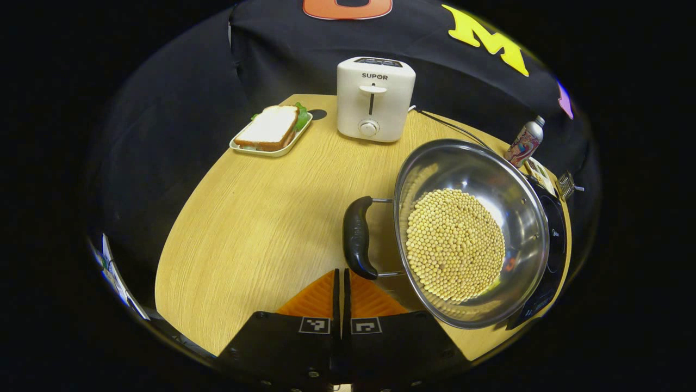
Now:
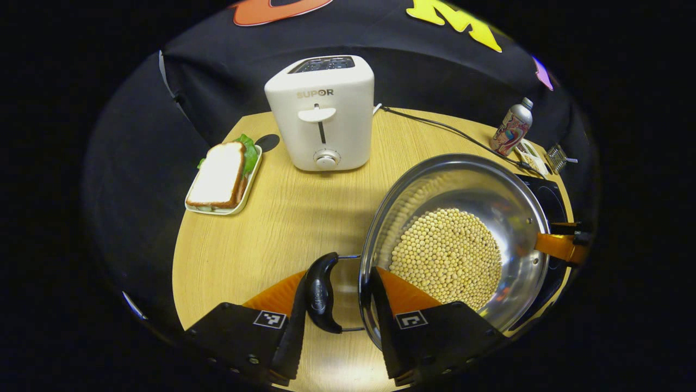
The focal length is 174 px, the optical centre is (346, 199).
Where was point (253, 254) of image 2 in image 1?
[284, 189]
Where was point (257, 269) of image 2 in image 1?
[284, 202]
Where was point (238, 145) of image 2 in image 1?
[294, 108]
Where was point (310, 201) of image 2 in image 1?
[346, 158]
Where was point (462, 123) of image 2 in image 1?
[482, 134]
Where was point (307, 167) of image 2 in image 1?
[350, 133]
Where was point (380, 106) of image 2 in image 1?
[414, 108]
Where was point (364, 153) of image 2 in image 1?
[397, 133]
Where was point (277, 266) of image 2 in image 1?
[305, 201]
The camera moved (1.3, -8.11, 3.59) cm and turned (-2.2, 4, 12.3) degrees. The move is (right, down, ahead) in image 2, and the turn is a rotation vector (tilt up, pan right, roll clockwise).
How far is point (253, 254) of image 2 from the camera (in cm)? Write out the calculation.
Same point in image 1: (284, 189)
Lens distortion: too large to triangulate
Estimated depth: about 18.4 cm
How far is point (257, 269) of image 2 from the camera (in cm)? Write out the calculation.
Same point in image 1: (284, 202)
Lens distortion: too large to triangulate
Estimated depth: about 17.4 cm
